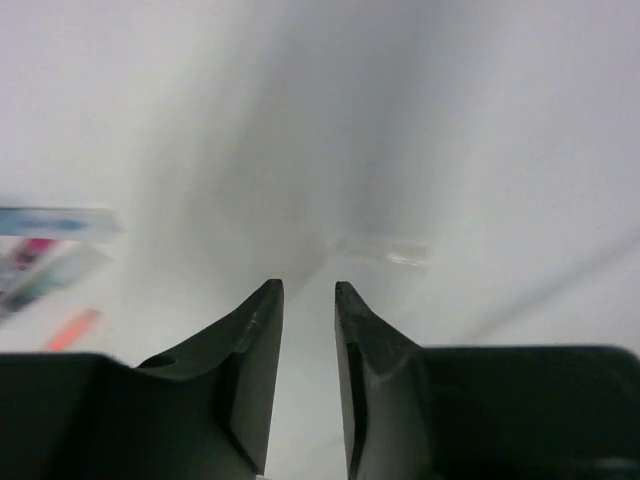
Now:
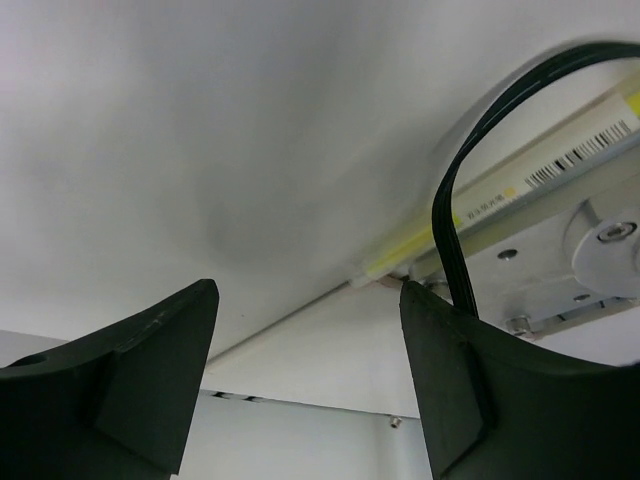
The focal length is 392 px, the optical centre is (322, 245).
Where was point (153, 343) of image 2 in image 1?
on the gripper
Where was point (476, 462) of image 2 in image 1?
on the gripper
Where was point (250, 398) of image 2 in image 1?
out of view
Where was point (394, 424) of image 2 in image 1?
out of view
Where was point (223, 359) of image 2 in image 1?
out of view
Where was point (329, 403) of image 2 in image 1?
out of view
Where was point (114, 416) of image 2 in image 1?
on the gripper
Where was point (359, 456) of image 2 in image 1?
out of view
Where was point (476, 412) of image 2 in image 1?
on the gripper
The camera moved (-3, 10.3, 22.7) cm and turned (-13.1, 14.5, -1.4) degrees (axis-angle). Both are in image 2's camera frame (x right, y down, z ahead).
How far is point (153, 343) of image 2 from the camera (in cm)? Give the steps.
Same point in image 1: it moves with the camera, so can't triangulate
Estimated depth ≈ 9.6 cm
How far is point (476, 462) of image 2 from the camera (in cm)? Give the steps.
Same point in image 1: it moves with the camera, so can't triangulate
Estimated depth ≈ 8.1 cm
